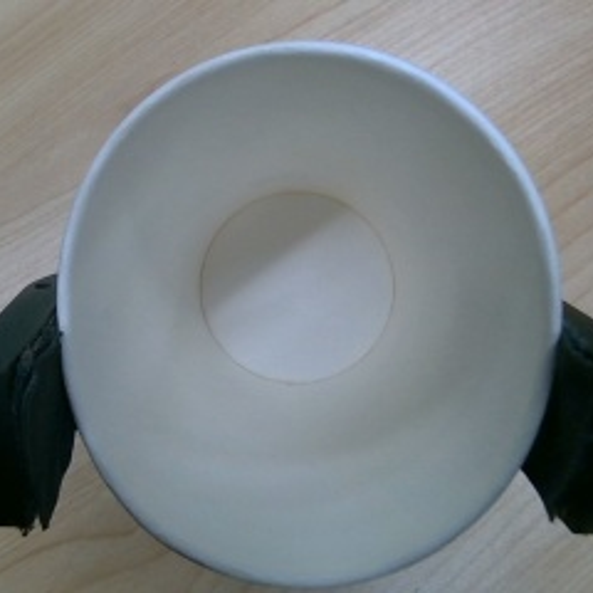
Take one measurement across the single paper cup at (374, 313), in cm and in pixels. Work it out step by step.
Actual size ≈ 7.5 cm
Edges: (60, 313), (557, 313)
Size in the image = 557 - 60 = 497 px
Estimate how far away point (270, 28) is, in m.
0.17
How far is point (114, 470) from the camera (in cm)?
8.1
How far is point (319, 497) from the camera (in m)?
0.09
